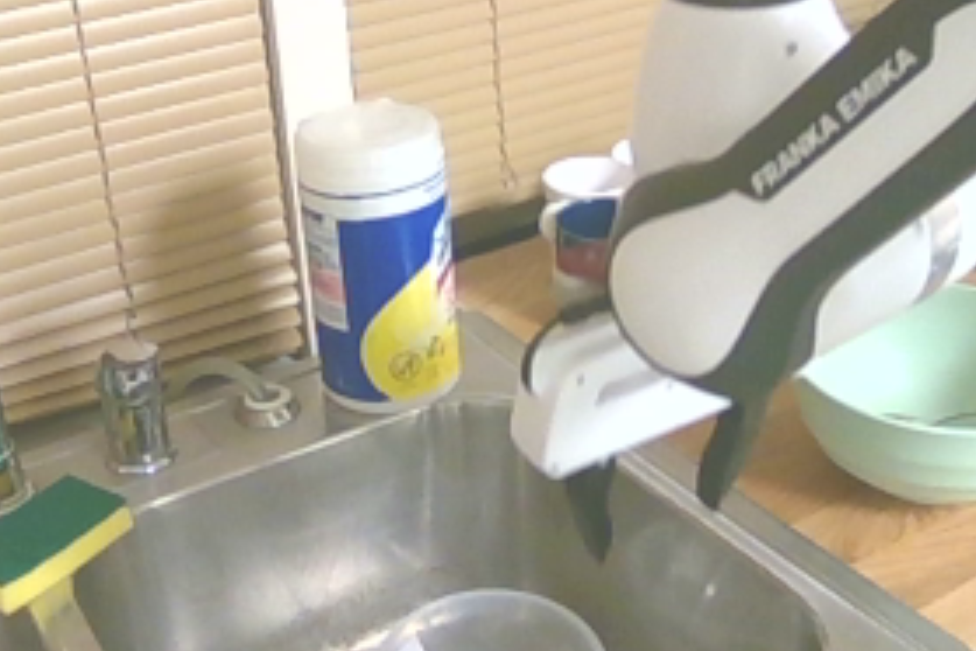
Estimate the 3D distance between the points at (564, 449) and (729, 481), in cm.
15.5
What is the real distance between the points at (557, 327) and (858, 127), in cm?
24.0
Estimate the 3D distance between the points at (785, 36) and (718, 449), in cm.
30.1
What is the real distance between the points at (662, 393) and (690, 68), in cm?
19.3
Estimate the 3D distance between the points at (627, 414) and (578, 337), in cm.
5.9
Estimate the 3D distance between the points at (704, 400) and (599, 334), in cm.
9.2
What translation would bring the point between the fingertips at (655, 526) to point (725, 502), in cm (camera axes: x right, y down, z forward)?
4.3, -1.3, 0.5
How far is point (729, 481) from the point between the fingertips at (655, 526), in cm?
5.1
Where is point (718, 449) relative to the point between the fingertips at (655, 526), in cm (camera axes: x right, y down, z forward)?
3.6, -4.7, -0.7
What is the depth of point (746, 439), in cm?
80.6
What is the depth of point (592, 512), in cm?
77.2
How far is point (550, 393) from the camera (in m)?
0.69
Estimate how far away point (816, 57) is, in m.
0.60
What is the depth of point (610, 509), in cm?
77.3
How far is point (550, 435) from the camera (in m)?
0.70
